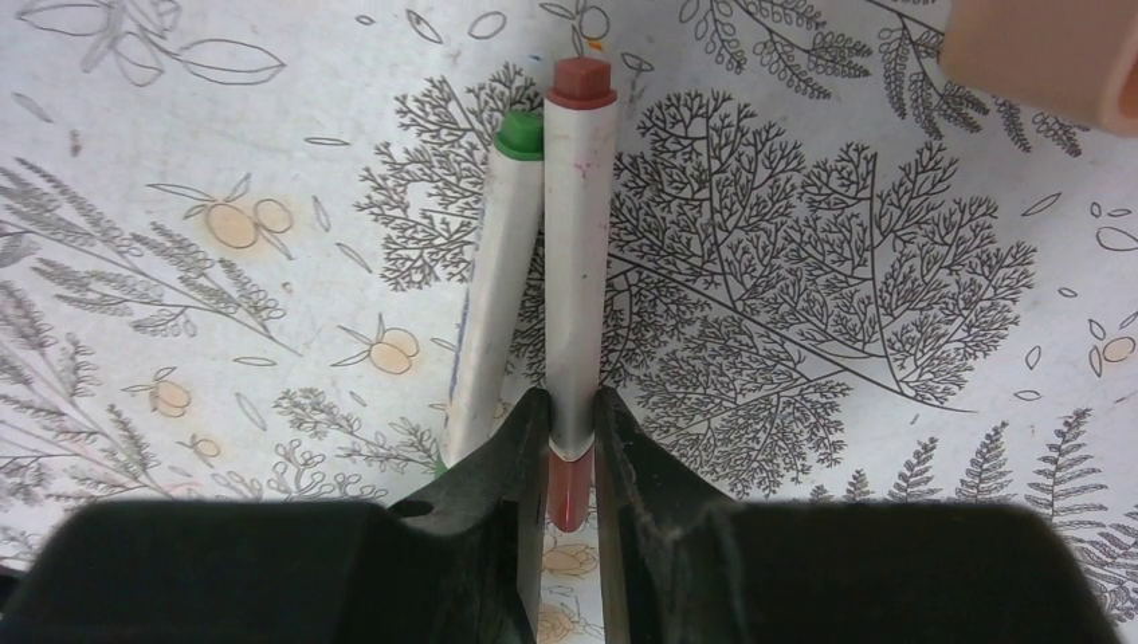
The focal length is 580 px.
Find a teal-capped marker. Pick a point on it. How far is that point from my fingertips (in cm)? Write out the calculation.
Where the fingertips would meet: pixel (571, 400), depth ≈ 14.9 cm
Teal-capped marker: pixel (511, 184), depth ≈ 11.3 cm
Ahead = object depth - fingertip depth = 11.3 - 14.9 = -3.6 cm
Right of the fingertips ≈ -1.1 cm
Down from the fingertips ≈ -4.6 cm
Total distance = √(ahead² + right² + down²) = √((-3.6)² + (-1.1)² + (-4.6)²) = 5.9 cm
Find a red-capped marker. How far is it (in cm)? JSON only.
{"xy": [583, 94], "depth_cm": 9.8}
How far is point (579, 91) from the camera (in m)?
0.097
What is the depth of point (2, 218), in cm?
13.4
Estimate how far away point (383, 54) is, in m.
0.113
